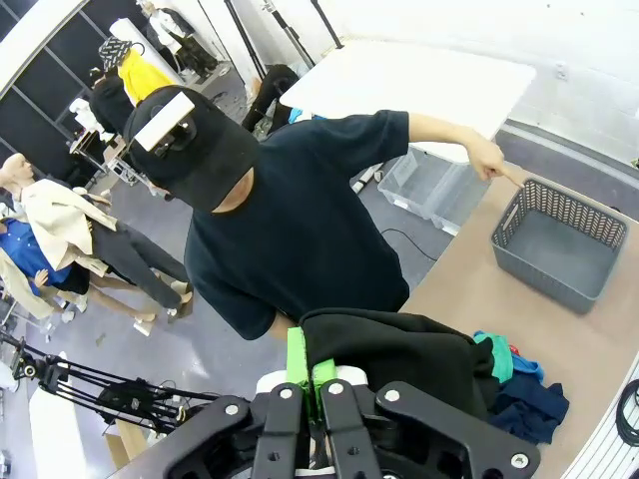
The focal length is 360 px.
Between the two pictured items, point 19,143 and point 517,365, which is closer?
point 517,365

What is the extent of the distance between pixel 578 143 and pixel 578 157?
0.280 feet

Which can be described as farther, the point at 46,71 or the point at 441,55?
the point at 46,71

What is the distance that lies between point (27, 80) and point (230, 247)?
6046 mm

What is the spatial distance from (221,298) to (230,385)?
156.2 centimetres

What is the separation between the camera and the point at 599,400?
56.4 centimetres

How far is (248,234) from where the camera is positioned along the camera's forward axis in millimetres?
728

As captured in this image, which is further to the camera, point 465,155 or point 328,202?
point 465,155

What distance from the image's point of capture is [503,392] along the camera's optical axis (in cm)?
62.6

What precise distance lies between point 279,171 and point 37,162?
628.8 centimetres

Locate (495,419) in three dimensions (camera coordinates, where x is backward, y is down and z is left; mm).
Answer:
(-577, 337, -339)

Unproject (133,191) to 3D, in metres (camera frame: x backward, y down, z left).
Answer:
(-4.451, -0.721, 2.528)

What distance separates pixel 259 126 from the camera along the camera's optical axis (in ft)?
9.971

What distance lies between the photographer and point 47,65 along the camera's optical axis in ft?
13.241

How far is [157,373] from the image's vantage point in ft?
8.050

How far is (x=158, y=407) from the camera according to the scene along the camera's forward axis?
4.396 feet

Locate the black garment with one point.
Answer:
(399, 349)

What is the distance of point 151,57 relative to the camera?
487.6 centimetres
